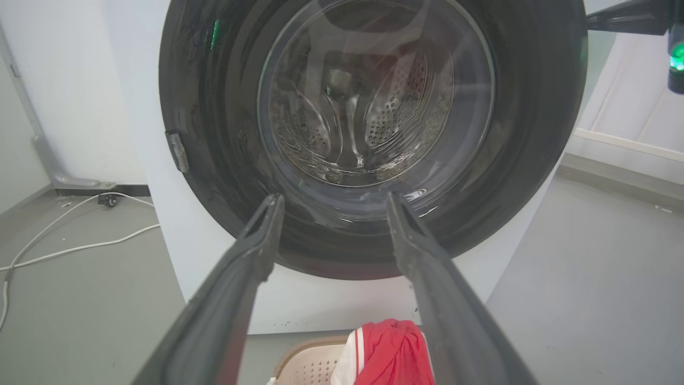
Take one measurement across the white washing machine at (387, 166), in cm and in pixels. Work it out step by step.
Actual size ≈ 54.8 cm
Endpoints: (144, 166), (555, 166)
Size in the image = 555 - 144 = 411 px
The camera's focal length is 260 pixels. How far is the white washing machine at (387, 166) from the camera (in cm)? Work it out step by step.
Distance = focal length * actual size / size in the image = 260 * 54.8 / 411 = 34.7 cm
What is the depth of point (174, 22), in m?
0.24
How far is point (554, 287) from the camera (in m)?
0.74
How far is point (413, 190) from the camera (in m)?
0.43
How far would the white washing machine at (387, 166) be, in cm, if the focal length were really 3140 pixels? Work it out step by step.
Distance = focal length * actual size / size in the image = 3140 * 54.8 / 411 = 418.7 cm
